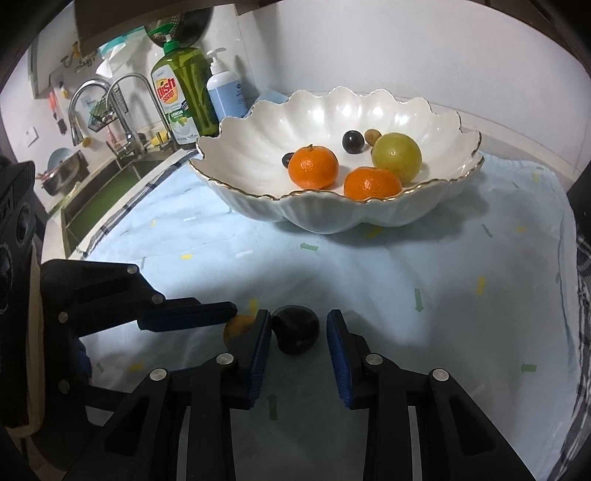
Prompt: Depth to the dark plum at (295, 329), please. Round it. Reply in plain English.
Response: Seen from the camera, the dark plum at (295, 329) lies at a depth of 12 cm.

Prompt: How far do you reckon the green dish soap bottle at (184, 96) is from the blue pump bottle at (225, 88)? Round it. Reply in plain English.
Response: The estimated distance from the blue pump bottle at (225, 88) to the green dish soap bottle at (184, 96) is 8 cm.

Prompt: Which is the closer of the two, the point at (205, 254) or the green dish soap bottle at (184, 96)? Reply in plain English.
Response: In this photo, of the point at (205, 254) and the green dish soap bottle at (184, 96), the one closer to the camera is the point at (205, 254).

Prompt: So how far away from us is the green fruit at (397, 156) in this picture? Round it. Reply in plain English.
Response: The green fruit at (397, 156) appears at a camera distance of 17 cm.

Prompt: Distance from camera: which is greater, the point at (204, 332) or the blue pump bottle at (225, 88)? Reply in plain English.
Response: Between the point at (204, 332) and the blue pump bottle at (225, 88), the one lying at greater depth is the blue pump bottle at (225, 88).

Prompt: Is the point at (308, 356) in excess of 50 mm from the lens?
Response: Yes.

